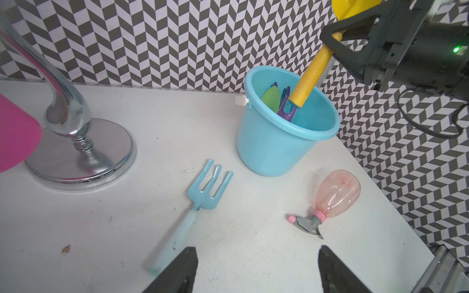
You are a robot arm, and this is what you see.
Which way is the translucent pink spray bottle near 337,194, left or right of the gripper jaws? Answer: right
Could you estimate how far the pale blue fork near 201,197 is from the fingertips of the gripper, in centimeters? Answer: 25.6 centimeters
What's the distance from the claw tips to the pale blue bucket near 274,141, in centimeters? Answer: 25.2 centimeters
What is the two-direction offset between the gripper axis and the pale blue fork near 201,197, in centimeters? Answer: 9.0 centimeters to the left, 13.6 centimeters down
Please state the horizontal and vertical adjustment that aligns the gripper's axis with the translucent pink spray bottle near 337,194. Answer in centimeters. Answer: 22.1 centimeters to the right, 17.1 centimeters down
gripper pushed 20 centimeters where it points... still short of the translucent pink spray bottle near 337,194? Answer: yes
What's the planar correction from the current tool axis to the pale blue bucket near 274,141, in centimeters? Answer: 5.8 centimeters to the right, 4.0 centimeters down
